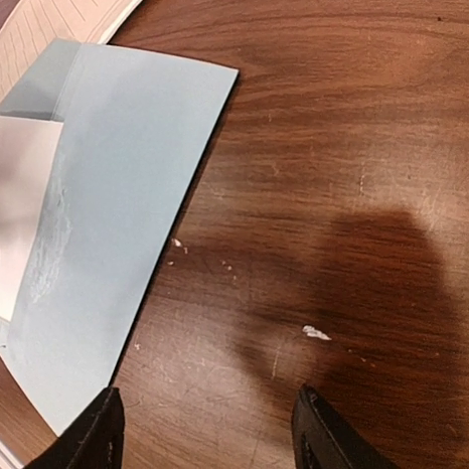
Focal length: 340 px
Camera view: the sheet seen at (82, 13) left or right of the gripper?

left

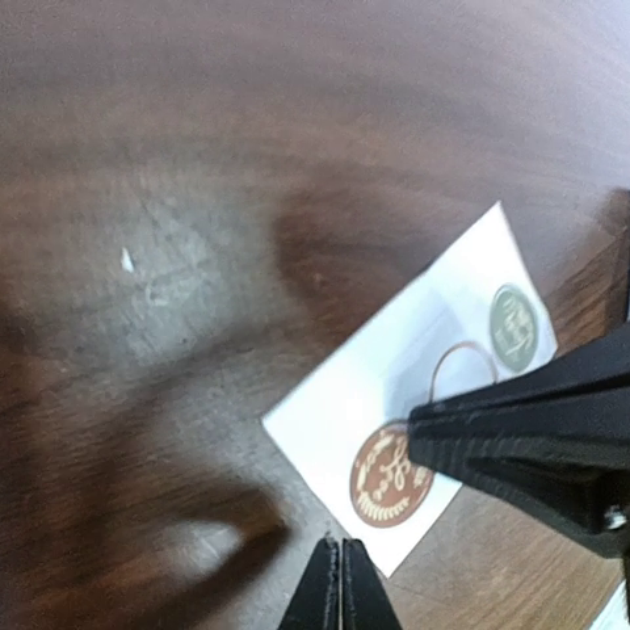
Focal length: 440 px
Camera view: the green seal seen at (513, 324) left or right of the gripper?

right

